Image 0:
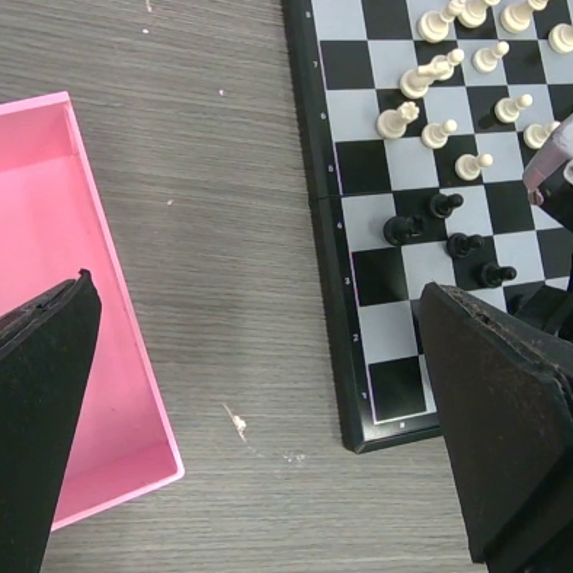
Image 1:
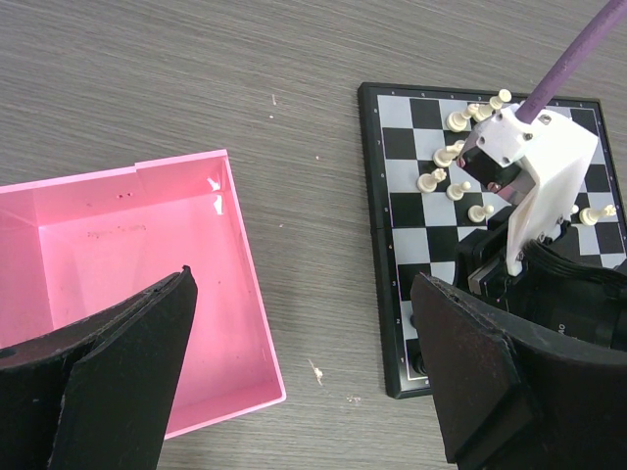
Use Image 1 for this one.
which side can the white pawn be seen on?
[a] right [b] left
a
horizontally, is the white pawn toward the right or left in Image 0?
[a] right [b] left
a
